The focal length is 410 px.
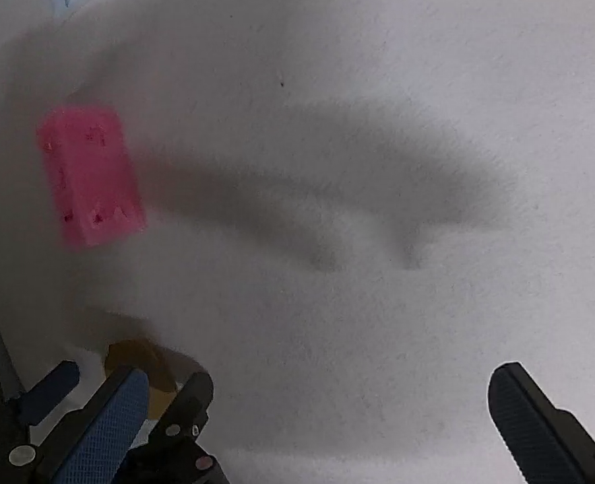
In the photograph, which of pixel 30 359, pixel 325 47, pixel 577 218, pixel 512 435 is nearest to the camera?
pixel 512 435

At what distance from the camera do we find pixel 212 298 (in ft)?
0.60

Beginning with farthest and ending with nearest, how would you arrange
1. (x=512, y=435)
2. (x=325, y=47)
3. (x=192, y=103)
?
1. (x=192, y=103)
2. (x=325, y=47)
3. (x=512, y=435)

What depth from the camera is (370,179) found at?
0.509ft

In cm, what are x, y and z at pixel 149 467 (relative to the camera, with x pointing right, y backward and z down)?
(-6.1, -13.8, 9.0)

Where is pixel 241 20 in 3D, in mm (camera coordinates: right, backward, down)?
(-26, -162, -99)

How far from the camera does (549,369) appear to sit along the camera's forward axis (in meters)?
0.14

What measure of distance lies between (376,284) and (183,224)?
91 millimetres

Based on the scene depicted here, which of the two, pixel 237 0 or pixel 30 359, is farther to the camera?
pixel 30 359

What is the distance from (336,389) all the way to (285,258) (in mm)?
62

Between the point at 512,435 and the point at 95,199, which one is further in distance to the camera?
the point at 95,199

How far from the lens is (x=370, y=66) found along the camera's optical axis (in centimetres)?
14.9

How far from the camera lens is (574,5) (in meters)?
0.12

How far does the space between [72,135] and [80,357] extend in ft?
0.46

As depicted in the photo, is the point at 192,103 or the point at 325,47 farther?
the point at 192,103

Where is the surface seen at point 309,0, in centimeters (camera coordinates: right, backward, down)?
(0.4, -15.2, -10.3)

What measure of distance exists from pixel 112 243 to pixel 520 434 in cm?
19.7

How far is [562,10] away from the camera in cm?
12.1

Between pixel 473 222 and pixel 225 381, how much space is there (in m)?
0.13

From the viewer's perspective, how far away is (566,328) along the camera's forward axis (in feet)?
0.45

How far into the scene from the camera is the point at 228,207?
0.572 feet

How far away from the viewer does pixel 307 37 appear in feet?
0.51

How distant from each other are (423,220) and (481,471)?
123 millimetres
